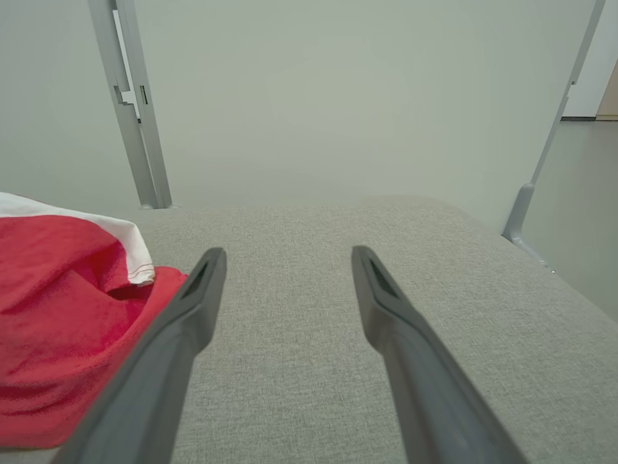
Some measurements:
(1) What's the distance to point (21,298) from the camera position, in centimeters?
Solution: 16.4 centimeters
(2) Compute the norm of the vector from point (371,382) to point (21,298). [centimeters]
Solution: 22.4 centimeters
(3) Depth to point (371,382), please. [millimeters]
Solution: 220 millimeters
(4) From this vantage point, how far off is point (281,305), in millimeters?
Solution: 273 millimeters
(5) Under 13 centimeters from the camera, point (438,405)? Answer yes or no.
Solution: yes
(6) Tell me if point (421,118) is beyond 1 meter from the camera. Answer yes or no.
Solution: no
